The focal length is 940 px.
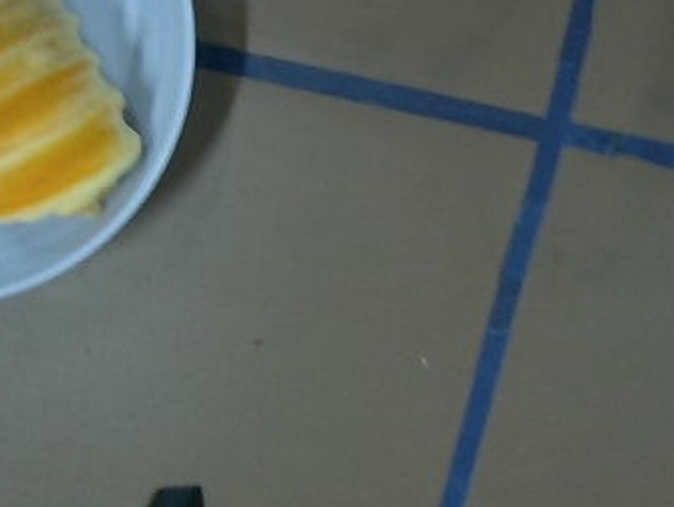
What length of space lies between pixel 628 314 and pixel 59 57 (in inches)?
9.29

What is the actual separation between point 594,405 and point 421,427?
2.80 inches

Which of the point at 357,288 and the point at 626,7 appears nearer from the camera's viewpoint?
the point at 626,7

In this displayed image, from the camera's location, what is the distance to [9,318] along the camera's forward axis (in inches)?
15.15

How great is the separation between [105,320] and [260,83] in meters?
0.114

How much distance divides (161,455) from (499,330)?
0.481 feet

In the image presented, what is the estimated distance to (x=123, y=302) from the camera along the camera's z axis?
0.381 meters

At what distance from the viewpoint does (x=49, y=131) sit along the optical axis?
32.1 cm

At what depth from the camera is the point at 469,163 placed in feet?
1.177

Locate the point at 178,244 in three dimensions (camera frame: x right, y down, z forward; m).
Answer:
(-0.062, -0.004, 0.374)

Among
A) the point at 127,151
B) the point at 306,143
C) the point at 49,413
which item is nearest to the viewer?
the point at 127,151

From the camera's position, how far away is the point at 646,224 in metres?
0.362

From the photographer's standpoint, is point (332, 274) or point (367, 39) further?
point (332, 274)

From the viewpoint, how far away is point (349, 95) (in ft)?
1.161

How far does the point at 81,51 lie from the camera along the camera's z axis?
329 mm

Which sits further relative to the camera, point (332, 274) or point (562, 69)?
point (332, 274)

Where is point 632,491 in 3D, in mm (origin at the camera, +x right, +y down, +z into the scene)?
(123, 99, 392)

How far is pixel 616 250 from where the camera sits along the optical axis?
0.365m

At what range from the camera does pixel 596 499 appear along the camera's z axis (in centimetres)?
39.4

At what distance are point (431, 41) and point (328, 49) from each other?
0.128ft

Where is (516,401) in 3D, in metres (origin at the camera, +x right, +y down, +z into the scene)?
(0.073, 0.060, 0.384)

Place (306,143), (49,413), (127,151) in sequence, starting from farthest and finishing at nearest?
(49,413)
(306,143)
(127,151)

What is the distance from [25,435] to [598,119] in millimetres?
262
